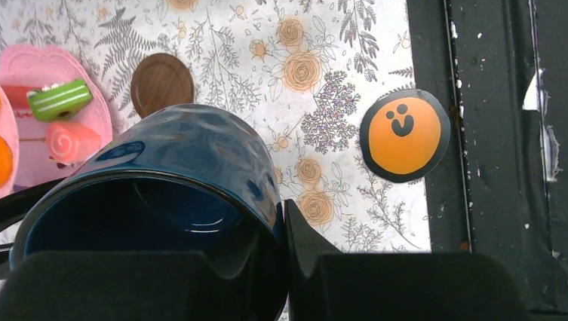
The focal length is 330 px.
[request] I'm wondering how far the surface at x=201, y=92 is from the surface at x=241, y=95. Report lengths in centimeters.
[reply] 5.1 cm.
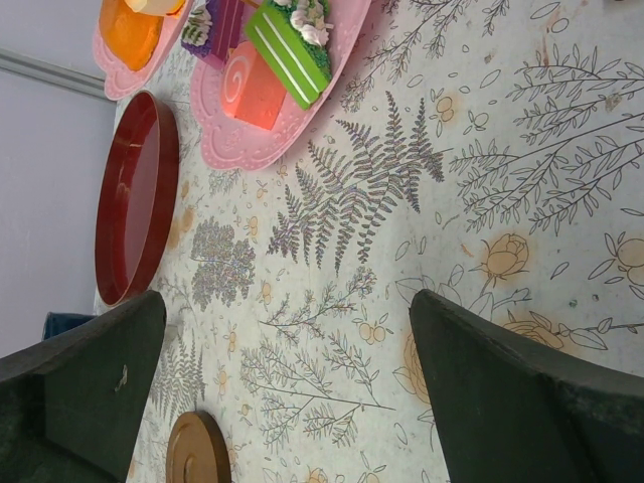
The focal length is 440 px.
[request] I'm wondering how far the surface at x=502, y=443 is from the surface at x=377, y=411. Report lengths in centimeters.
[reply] 14.8 cm.
